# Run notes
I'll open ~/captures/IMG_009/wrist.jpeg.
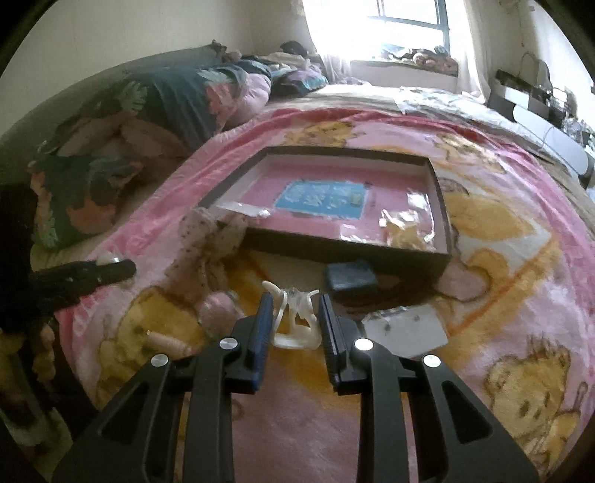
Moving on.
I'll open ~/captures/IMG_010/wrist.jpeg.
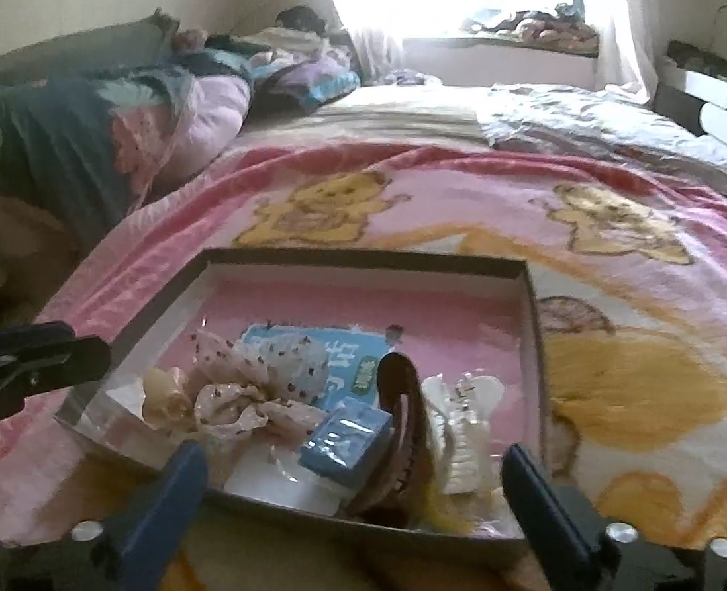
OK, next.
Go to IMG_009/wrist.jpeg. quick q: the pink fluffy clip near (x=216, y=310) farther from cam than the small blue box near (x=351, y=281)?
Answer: no
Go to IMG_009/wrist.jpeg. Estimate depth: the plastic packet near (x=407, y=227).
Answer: I'd say 22.9 cm.
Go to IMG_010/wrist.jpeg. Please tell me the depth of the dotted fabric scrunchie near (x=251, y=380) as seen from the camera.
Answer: 22.8 cm, roughly.
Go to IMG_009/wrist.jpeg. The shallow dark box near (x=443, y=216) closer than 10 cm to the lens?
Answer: no
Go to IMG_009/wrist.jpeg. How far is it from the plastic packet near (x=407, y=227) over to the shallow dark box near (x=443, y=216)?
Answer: Roughly 4.7 cm.
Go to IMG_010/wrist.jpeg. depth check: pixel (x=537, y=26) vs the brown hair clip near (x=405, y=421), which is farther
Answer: Probably pixel (x=537, y=26).
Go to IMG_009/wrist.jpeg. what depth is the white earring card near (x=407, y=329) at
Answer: Close to 15.4 cm.
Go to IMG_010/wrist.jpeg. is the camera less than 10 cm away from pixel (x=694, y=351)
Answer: no
